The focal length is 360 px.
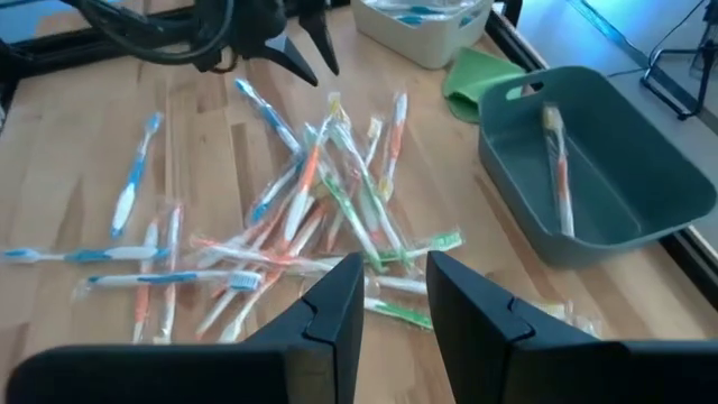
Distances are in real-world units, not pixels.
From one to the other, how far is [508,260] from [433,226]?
8.2cm

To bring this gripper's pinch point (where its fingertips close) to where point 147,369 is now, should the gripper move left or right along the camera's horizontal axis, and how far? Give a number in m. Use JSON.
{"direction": "left", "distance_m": 0.032}

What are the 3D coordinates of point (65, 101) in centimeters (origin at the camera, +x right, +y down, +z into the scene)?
(-44.4, -14.7, 53.0)

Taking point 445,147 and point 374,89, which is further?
point 374,89

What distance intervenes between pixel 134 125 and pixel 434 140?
40.8 cm

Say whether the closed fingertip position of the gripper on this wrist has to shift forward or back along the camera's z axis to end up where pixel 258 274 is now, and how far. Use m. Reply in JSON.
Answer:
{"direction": "forward", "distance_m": 0.233}

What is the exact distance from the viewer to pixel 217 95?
51.8cm

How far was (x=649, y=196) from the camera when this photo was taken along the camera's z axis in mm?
358

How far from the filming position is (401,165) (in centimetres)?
43.5

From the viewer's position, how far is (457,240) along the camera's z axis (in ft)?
1.232

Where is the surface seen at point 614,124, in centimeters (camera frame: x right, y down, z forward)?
(26.0, -8.1, 37.8)

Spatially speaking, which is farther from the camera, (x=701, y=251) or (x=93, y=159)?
(x=93, y=159)

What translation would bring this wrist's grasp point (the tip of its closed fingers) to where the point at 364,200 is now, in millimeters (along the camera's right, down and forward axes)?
(-13, -20, 283)

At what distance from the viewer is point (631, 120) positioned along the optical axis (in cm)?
36.1

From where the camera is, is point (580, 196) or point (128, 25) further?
point (128, 25)

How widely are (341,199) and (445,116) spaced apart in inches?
7.56

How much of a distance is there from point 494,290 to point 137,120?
56.1 cm

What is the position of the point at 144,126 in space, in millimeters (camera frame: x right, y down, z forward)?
(-304, -103, 494)

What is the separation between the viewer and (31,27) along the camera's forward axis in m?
0.625

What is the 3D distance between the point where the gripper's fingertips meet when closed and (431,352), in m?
0.246

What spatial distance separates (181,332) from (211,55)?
258 millimetres

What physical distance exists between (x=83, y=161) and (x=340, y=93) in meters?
0.347

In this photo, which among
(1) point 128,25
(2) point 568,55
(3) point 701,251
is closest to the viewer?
(3) point 701,251

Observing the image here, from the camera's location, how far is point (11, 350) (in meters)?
0.341

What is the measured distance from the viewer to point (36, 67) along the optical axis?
56.2 cm

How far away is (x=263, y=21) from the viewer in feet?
0.972

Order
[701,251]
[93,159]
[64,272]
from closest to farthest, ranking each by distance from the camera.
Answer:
[701,251]
[64,272]
[93,159]
